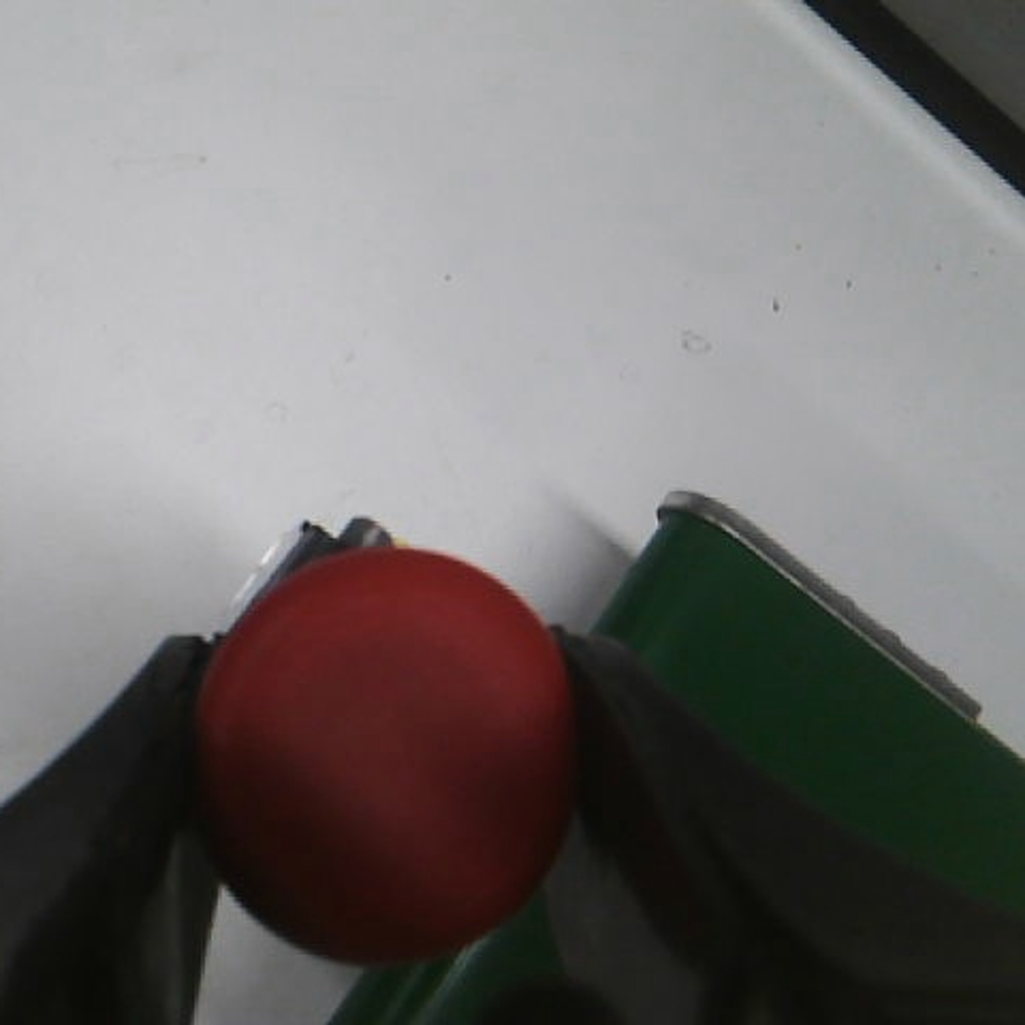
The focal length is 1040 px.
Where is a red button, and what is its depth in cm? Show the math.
Location: (387, 724)
Opposite edges: (385, 549), (385, 959)
Size in the image = 959 - 549 = 410 px
True size ≈ 4.0 cm
Distance from the camera = focal length × true size / size in the image = 1040 × 4.0 / 410 = 10.1 cm
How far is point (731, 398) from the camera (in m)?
0.312
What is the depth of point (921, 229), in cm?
33.5
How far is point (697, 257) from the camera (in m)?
0.317
